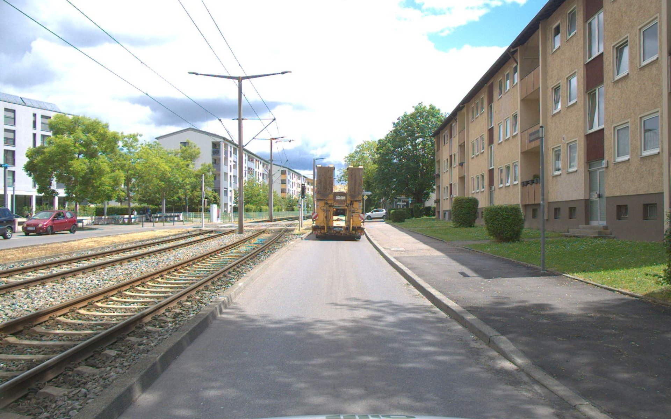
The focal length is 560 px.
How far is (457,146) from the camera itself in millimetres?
50934

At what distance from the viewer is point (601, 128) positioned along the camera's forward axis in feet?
70.3

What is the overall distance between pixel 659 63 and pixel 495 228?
7.09 m

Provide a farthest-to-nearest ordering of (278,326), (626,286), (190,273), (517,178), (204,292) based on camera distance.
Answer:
(517,178), (190,273), (204,292), (626,286), (278,326)

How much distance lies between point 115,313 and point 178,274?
5251 mm

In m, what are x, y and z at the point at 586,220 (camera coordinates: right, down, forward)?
(9.95, 0.56, 22.85)

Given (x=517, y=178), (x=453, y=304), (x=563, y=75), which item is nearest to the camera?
(x=453, y=304)

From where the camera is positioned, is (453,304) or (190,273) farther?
(190,273)

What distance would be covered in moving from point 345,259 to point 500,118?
910 inches

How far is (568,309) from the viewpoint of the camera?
7654mm

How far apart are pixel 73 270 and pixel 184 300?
7488mm

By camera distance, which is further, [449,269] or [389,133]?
[389,133]

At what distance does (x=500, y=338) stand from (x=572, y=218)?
19865 mm

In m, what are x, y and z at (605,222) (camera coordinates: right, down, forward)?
(10.07, 0.59, 21.46)

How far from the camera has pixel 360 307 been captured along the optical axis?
28.5 feet

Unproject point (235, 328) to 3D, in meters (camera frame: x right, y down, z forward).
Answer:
(-1.30, 1.44, 6.96)

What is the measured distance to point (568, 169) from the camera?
81.3ft

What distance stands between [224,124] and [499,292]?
2987 cm

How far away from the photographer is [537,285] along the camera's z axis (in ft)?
33.1

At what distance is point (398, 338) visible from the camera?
21.6ft

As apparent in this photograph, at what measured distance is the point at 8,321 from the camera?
25.9 feet

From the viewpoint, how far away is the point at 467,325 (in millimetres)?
7505

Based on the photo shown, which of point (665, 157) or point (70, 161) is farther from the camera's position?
point (70, 161)
